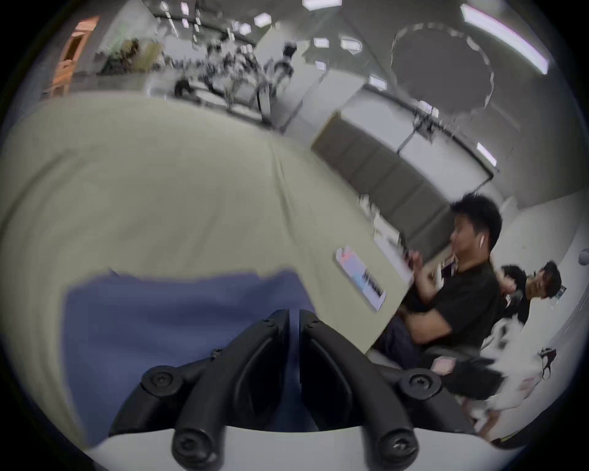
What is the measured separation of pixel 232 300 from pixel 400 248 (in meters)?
0.74

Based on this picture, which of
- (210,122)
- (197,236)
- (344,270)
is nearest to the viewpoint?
(197,236)

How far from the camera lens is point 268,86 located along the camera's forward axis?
5.908 feet

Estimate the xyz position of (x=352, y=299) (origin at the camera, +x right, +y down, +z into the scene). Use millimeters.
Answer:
(97, 106, 272)

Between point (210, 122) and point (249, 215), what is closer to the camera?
point (249, 215)

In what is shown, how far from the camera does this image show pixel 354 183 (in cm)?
95.4

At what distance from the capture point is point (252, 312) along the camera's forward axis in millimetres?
141

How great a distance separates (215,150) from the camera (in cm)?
36.1

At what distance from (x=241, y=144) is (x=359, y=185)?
0.70m

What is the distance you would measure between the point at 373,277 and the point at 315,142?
1.14 metres

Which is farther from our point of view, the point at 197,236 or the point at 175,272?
the point at 197,236

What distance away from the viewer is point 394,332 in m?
0.41

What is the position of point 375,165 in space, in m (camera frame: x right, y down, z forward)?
(0.449, -0.396, 0.855)

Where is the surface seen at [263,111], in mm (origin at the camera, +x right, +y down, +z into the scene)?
(-465, -1837, 2111)

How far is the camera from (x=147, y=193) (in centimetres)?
17.8

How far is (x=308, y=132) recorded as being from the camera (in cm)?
267.6

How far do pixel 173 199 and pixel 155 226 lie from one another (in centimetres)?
5.7

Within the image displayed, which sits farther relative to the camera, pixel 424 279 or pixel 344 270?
pixel 424 279

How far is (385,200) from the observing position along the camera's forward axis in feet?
2.70

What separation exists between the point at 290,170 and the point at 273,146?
209mm

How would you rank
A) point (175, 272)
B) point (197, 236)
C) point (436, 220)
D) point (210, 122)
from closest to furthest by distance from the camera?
point (175, 272) → point (197, 236) → point (210, 122) → point (436, 220)

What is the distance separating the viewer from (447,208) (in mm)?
595

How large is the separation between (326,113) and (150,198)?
9.947 ft
